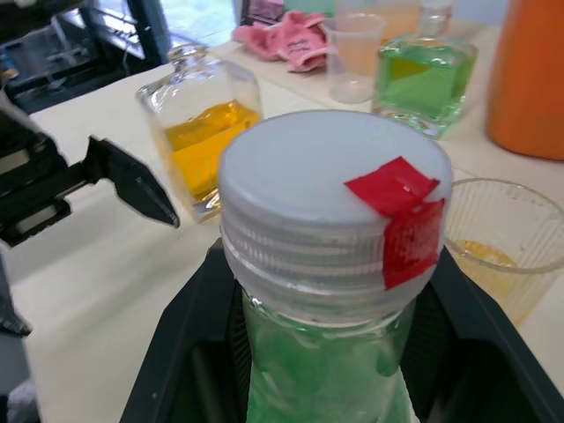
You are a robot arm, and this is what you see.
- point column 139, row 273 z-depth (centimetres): 28.6
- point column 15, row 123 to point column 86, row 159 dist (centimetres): 3.6
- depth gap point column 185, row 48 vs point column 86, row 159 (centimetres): 7.0
